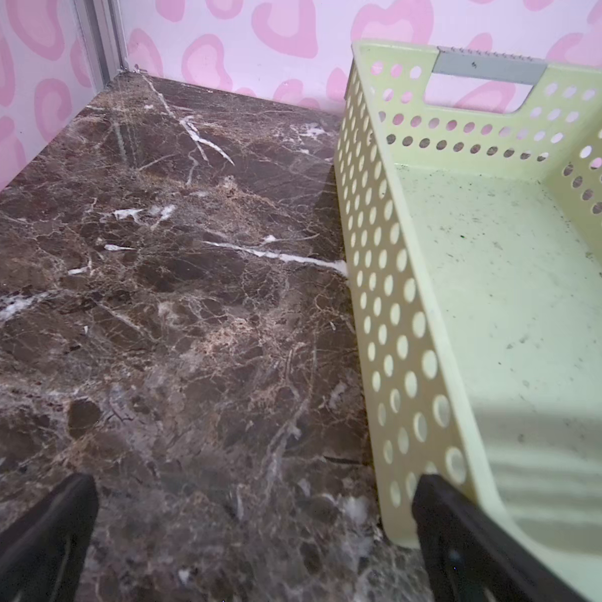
### Does the basket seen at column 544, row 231 lie left or right of the jaws?
Right

### Tell me whether the basket is above or below the gripper axis in the wrist view, and how far. Measure in centimeters.
Up by 1.4 cm

### remaining end effector advance to the basket? Measure in centimeters.
~19.7 cm

